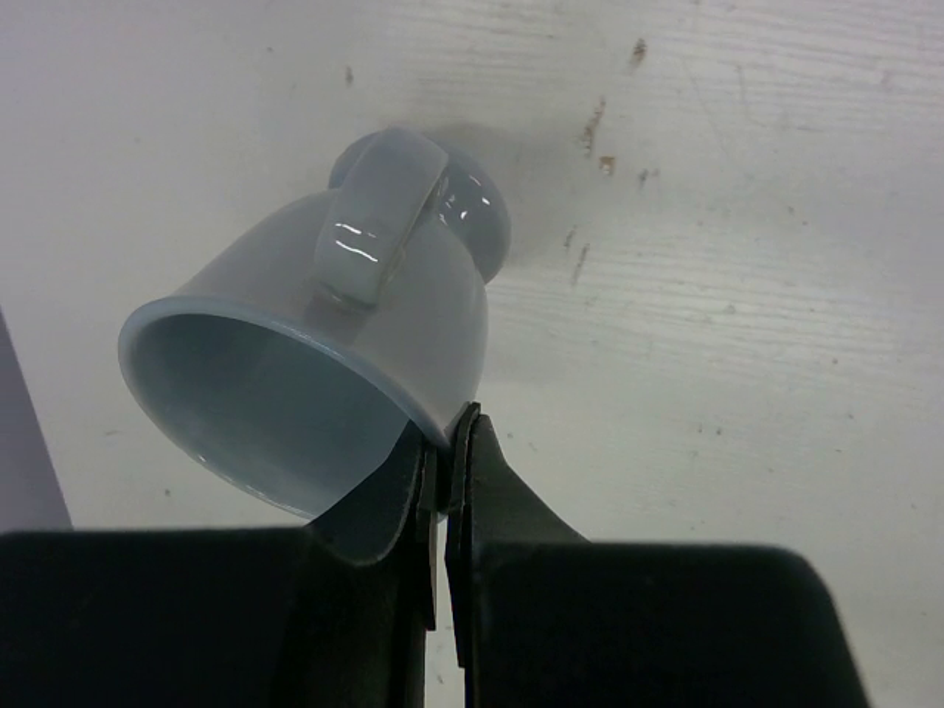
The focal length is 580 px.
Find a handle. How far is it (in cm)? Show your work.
Location: (391, 180)
Endpoints: (338, 194), (410, 231)
Size in pixels = sqrt((410 - 338)^2 + (231 - 194)^2) = 81 px
True size: about 1.9 cm
Distance = focal length * true size / size in pixels = 580 * 1.9 / 81 = 13.6 cm
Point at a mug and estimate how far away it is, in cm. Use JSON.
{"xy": [332, 331], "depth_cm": 11.6}
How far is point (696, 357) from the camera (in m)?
0.245
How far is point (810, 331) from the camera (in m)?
0.230
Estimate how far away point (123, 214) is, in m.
0.271
